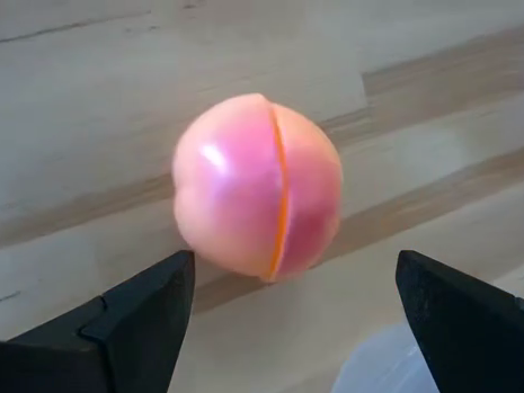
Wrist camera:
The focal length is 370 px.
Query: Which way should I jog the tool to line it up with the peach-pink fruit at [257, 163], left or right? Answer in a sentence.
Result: With respect to the fingers, the peach-pink fruit at [257, 163] is located on the left.
